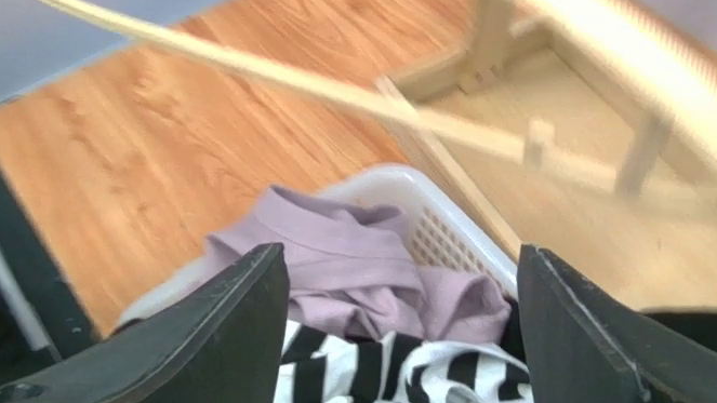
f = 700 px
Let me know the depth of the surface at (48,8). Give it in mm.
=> 781 mm from the camera.
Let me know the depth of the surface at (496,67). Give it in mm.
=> 727 mm from the camera.
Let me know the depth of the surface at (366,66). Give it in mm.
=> 778 mm from the camera.
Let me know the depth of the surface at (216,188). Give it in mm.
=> 689 mm from the camera.
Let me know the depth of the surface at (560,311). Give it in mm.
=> 108 mm from the camera.
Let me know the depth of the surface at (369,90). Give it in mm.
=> 758 mm from the camera.
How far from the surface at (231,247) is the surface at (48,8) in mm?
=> Roughly 450 mm in a straight line.
